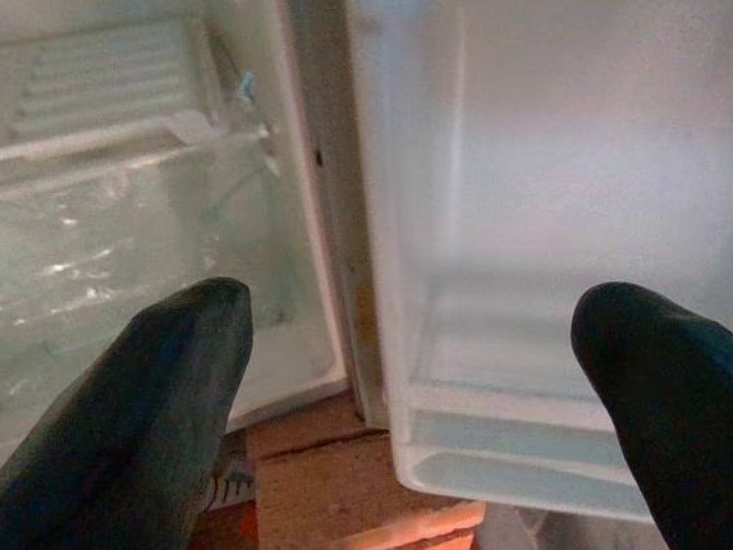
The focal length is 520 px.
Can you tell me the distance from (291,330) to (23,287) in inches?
9.82

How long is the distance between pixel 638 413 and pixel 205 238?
45.6 cm

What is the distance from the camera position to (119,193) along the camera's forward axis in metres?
0.43

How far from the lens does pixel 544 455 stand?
33.1 centimetres

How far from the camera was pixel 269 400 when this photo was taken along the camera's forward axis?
0.53 m

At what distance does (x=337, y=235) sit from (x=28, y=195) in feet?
0.81

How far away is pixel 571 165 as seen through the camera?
0.28 meters

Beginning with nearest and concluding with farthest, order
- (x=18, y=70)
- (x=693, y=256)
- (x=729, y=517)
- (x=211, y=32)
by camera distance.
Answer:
(x=729, y=517)
(x=693, y=256)
(x=18, y=70)
(x=211, y=32)

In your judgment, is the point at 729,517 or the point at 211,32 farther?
the point at 211,32

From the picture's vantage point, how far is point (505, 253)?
334 mm

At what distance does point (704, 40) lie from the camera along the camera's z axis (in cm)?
22.2

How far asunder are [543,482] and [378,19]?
0.32 m

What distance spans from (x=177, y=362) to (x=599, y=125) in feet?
0.84

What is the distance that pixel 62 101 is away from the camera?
39.5 centimetres

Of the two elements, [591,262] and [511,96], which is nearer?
[511,96]

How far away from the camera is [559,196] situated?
0.30 m

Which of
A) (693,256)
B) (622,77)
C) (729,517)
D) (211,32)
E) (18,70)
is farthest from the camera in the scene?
(211,32)

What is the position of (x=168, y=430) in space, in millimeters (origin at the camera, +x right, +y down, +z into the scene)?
(-24, 19, 65)

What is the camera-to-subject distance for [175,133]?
398 mm

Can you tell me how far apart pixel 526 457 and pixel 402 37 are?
0.27m

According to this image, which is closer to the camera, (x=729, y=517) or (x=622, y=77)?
(x=729, y=517)

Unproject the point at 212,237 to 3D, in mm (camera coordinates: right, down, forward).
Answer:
(-142, -35, 492)

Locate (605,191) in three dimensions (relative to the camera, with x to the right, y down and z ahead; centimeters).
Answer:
(13.5, -4.7, 28.9)
